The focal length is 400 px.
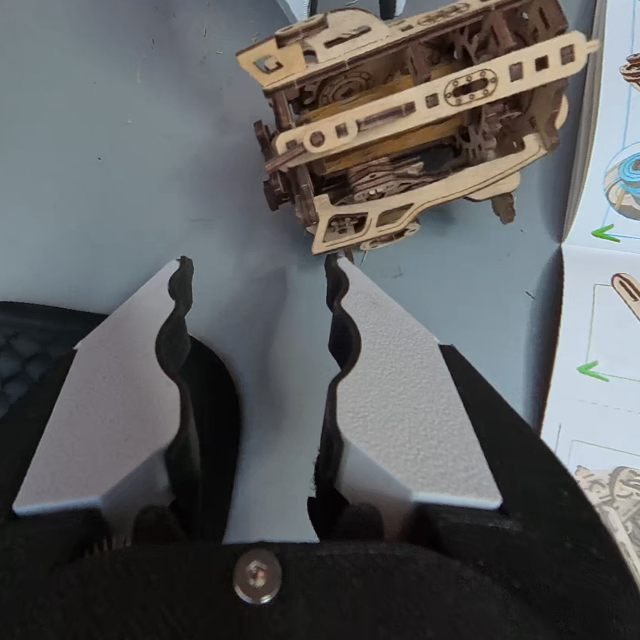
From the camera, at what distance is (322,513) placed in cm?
17.9

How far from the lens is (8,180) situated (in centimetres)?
21.0

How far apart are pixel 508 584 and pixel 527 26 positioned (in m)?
0.137

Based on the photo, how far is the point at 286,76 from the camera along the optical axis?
0.116 metres

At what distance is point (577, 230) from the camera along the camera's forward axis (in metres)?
0.174

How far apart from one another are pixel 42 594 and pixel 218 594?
0.021 meters

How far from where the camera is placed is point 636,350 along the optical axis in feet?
0.546

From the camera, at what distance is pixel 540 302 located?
179 mm

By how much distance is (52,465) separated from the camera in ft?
0.208

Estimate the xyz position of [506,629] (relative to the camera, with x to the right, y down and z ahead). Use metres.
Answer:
(0.020, 0.035, 0.051)

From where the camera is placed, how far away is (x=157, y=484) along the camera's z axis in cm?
6.8

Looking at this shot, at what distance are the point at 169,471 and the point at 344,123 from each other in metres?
0.097

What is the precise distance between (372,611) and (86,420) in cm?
5.5

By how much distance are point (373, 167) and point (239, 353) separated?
0.339 feet

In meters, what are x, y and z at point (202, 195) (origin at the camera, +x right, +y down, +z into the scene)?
(-0.061, -0.065, 0.198)

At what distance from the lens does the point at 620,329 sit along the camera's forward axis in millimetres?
167

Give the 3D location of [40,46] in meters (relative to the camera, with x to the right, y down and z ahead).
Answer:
(-0.172, -0.168, 0.216)
